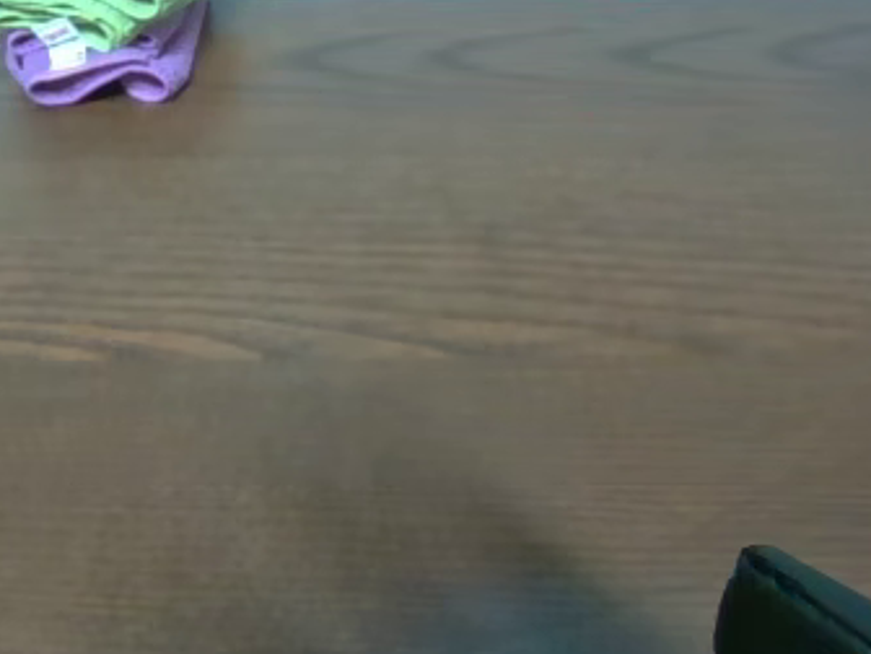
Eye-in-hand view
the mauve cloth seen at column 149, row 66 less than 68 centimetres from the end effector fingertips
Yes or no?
yes
